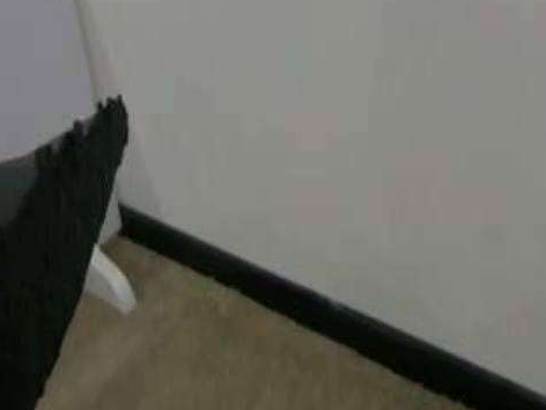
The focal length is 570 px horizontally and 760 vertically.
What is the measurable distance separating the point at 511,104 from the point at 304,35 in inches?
10.09

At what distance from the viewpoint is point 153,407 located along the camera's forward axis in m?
0.81

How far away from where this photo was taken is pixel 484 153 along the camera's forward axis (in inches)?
23.87

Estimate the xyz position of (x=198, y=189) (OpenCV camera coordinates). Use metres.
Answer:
(-0.119, -0.022, 0.926)

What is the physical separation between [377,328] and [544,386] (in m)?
0.22

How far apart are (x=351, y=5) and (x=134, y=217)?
57.2cm

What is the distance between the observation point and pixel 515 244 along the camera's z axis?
626 mm

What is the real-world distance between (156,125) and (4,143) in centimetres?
22.5

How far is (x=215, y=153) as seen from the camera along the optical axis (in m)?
0.87

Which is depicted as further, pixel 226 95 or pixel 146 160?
pixel 146 160

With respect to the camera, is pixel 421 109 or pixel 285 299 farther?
pixel 285 299

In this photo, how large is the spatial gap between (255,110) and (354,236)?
0.623ft

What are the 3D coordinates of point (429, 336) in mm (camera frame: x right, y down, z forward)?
(210, 130, 754)

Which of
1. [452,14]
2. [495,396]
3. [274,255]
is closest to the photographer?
[452,14]

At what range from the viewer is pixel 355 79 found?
668 mm

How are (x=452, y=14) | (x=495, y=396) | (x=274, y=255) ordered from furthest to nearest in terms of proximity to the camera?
(x=274, y=255) > (x=495, y=396) > (x=452, y=14)

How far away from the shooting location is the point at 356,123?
2.267 ft

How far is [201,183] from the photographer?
91.5 cm

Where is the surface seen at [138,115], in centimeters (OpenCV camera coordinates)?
(-22.2, -11.4, 94.2)

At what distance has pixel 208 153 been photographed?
2.880 feet

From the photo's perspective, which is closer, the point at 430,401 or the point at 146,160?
the point at 430,401

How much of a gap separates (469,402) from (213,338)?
377mm

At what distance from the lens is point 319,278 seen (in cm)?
83.7
